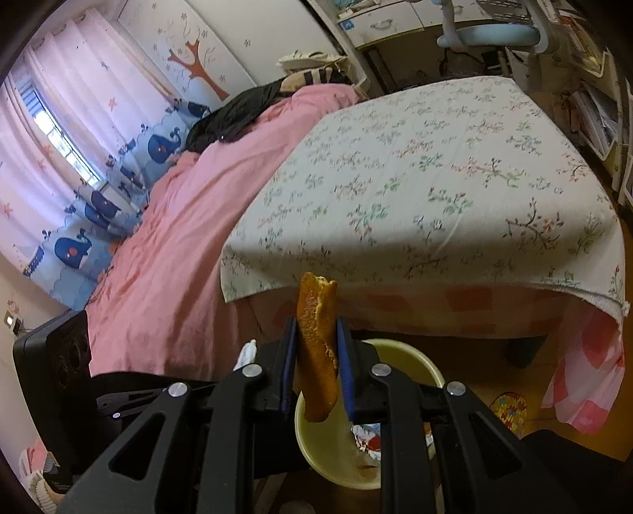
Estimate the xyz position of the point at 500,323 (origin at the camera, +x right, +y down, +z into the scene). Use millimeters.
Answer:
(251, 78, 255)

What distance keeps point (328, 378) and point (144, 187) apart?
1.610 metres

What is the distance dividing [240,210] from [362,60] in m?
1.244

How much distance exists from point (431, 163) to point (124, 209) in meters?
1.597

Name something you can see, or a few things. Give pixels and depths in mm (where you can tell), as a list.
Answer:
- colourful mat (508, 411)
- orange peel (317, 348): 105 mm

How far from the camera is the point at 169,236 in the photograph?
433mm

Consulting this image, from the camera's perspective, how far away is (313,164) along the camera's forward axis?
1.286ft

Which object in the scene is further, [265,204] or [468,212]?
[265,204]

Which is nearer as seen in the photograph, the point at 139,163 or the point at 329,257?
the point at 329,257

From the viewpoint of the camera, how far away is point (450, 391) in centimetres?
6.3

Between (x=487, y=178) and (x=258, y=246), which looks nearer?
(x=487, y=178)

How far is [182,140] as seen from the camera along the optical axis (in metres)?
1.331

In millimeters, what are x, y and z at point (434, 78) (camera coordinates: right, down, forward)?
(788, -1251, 1111)

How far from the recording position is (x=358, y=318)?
432 millimetres

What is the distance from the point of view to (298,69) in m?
0.963

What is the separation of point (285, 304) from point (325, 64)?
1.152m

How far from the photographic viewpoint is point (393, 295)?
29.3cm

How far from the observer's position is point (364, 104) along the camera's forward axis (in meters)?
0.508
